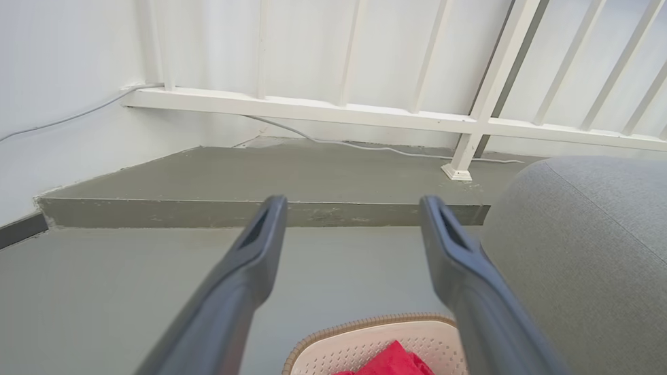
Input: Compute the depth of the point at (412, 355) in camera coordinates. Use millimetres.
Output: The depth is 491mm.
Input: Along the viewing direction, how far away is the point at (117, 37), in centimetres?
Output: The depth is 61.5cm.
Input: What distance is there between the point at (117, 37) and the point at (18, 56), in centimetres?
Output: ~16.1cm
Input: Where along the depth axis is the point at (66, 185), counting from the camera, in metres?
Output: About 0.662m from the camera.
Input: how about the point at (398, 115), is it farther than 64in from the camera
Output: no
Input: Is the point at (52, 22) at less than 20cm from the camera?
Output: no
